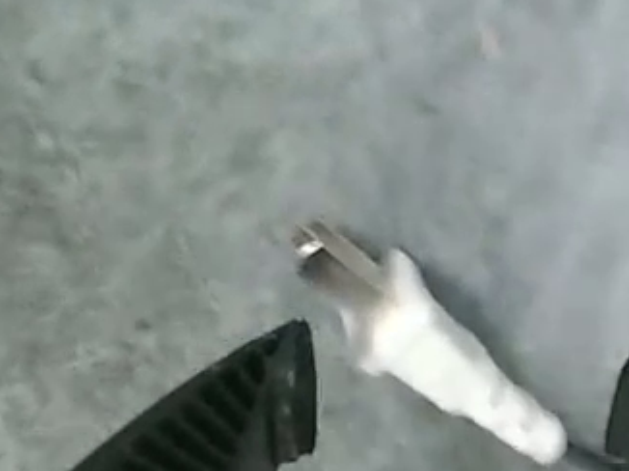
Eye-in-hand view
The loose white two-prong plug seen at (x=419, y=348) — depth? Tell me briefly.
The camera is 0.140 metres from the loose white two-prong plug seen at (x=419, y=348).
How far back from the lens is the spot at pixel (x=421, y=294)? Tell me briefly.
Maybe 0.141 metres.
How far into the scene is the spot at pixel (x=4, y=346), counting from the camera? Tell me briefly.
That's 0.170 metres.
depth from camera for the spot at pixel (x=601, y=193)
Tell me briefly.
Close to 0.130 metres.
